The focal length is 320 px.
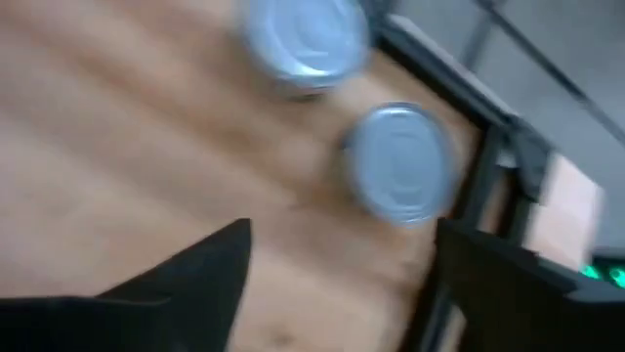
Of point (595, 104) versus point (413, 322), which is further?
point (595, 104)

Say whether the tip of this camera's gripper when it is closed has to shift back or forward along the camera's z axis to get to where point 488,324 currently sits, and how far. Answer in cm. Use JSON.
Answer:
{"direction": "back", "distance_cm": 3.0}

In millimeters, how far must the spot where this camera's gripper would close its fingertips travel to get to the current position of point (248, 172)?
120

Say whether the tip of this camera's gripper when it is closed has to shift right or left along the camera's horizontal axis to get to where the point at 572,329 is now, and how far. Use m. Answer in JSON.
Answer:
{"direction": "right", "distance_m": 0.035}

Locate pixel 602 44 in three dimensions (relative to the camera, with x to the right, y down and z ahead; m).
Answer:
(1.809, -0.839, 2.002)

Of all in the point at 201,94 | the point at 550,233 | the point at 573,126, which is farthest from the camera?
the point at 573,126

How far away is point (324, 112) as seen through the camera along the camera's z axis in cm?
23.8

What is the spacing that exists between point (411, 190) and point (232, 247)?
6.20 inches

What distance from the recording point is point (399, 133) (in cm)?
21.8

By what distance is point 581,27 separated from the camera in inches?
76.59

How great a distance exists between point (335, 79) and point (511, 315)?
17.2 centimetres

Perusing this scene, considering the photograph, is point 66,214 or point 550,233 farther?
point 550,233

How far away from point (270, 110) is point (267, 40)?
0.05m

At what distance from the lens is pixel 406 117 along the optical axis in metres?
0.22

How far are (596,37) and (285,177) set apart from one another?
265.9cm

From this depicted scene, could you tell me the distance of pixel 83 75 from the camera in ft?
0.60

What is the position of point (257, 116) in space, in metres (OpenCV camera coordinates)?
(-0.042, -0.041, 0.218)

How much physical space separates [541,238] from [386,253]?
159mm

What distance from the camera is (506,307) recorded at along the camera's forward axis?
7.3 centimetres

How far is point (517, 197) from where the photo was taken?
0.28 metres

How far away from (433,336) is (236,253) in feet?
0.68

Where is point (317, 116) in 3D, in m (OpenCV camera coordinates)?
(-0.001, -0.044, 0.235)

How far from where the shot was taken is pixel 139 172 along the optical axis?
188 mm

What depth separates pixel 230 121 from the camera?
0.693 feet

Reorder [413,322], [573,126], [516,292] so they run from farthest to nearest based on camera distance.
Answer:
[573,126]
[413,322]
[516,292]

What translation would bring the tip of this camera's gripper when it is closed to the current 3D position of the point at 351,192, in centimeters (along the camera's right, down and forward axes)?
(1.4, -0.6, 13.0)
